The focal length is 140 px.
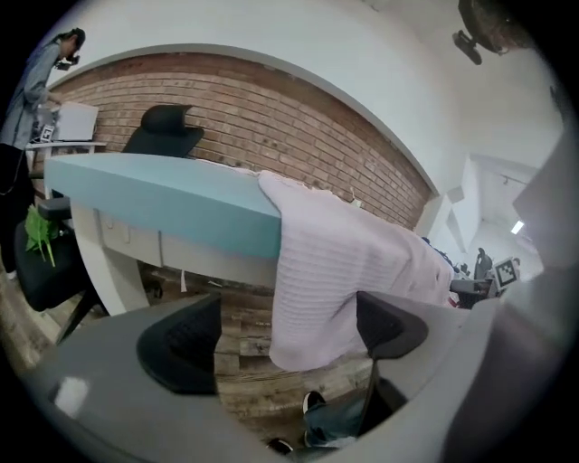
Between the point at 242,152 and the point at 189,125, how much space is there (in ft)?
1.216

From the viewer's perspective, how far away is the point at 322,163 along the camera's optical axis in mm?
836

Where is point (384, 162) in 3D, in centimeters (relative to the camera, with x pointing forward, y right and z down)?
(92.3, 79.2, -55.9)

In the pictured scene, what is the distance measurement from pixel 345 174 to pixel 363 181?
18.3 centimetres

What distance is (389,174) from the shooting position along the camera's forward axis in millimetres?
980

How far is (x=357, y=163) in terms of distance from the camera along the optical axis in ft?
2.905

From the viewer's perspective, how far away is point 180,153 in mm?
451

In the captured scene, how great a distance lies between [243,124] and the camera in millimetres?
649

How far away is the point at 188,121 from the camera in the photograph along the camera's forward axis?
0.562 metres

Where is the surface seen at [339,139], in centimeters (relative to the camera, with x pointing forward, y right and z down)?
(79.4, 34.9, -61.3)

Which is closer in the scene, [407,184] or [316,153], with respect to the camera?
[316,153]

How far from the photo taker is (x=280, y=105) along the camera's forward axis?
0.644 m

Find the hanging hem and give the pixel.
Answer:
(325, 270)

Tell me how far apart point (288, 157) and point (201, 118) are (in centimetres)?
57.9

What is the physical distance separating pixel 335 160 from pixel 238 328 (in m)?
1.443

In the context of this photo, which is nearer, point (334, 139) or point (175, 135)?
point (175, 135)

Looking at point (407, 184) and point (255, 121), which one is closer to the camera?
point (255, 121)

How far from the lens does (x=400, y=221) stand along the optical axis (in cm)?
122.2
